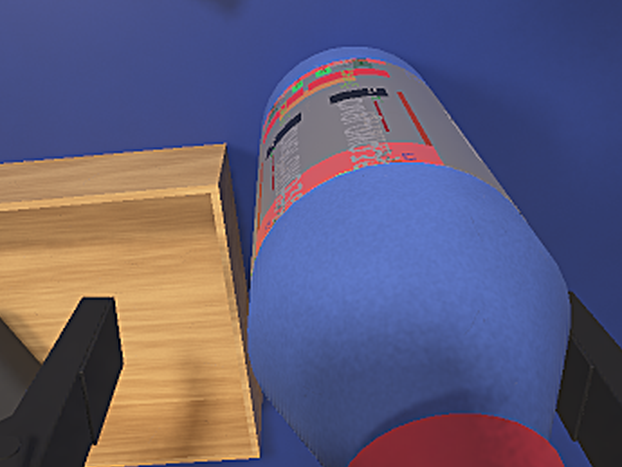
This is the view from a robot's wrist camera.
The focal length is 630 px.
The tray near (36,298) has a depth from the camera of 22.4 cm.
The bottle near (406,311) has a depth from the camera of 9.0 cm.
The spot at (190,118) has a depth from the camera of 19.6 cm.
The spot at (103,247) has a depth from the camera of 21.5 cm.
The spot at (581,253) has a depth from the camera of 22.8 cm.
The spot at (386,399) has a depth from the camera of 8.5 cm.
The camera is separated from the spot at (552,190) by 21.5 cm.
